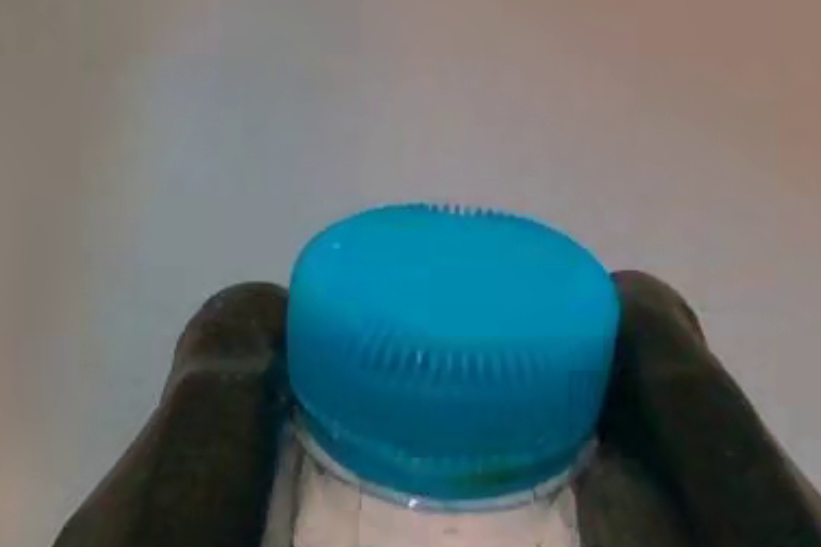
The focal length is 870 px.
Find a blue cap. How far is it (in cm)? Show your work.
Position in the image: (451, 351)
Opposite edges: (286, 341), (609, 370)
Size in pixels = √((609 - 286)² + (370 - 341)²) = 324 px
Real size ≈ 2.8 cm
Distance from the camera = focal length × real size / size in pixels = 870 × 2.8 / 324 = 7.5 cm
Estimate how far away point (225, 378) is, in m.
0.072
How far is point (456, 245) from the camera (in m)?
0.081
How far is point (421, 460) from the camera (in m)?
0.073
